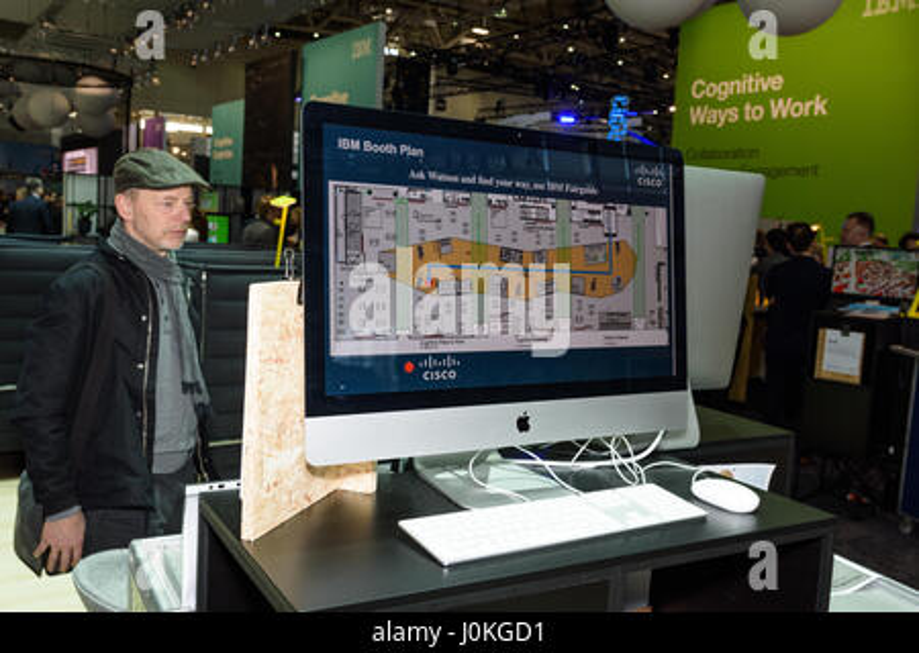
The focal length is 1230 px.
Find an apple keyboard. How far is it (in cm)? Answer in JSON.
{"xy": [546, 521], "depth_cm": 164.2}
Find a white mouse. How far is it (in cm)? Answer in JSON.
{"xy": [726, 494], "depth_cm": 177.1}
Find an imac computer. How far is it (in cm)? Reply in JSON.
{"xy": [487, 286], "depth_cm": 174.7}
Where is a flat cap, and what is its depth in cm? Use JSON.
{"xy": [154, 172], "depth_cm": 275.0}
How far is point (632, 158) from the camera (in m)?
1.91
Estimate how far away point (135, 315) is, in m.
2.63
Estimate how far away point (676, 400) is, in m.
1.96
